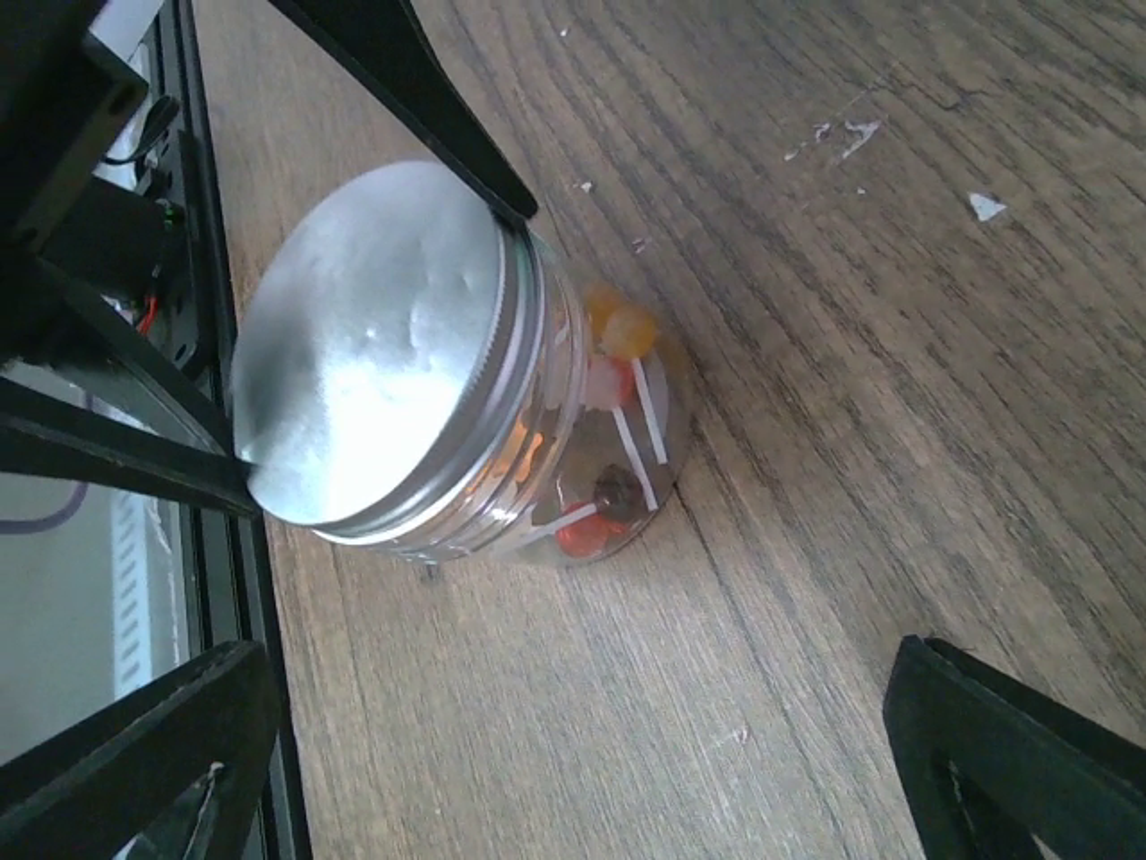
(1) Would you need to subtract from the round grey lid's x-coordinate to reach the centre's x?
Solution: no
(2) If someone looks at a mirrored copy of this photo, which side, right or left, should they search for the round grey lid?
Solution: right
